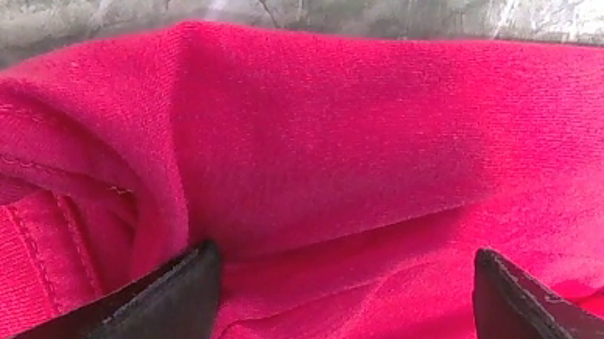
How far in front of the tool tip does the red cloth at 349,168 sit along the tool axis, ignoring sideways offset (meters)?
0.012 meters
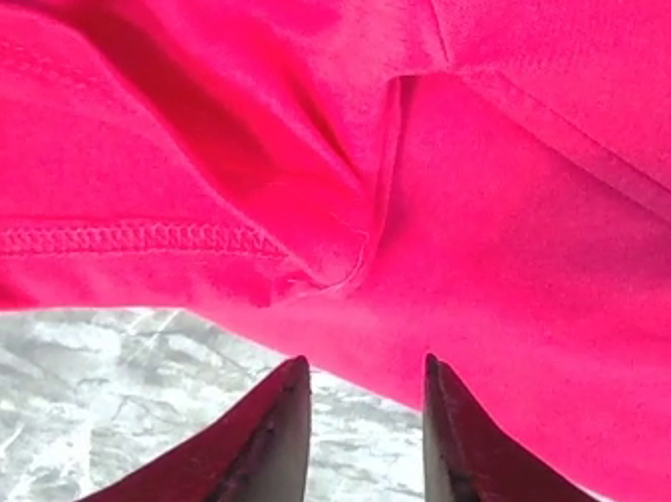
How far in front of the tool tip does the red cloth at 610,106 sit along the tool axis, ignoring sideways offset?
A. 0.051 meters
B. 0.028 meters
A.
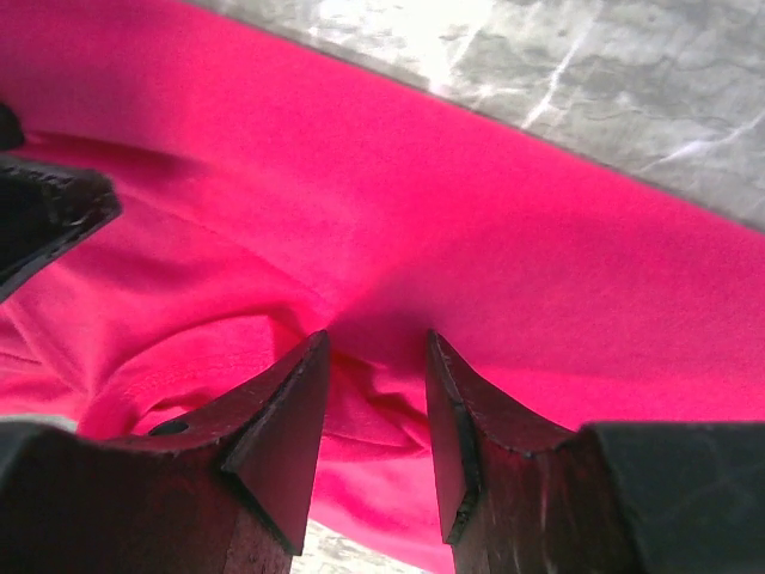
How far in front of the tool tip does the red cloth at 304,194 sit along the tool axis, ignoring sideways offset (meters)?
0.025 meters
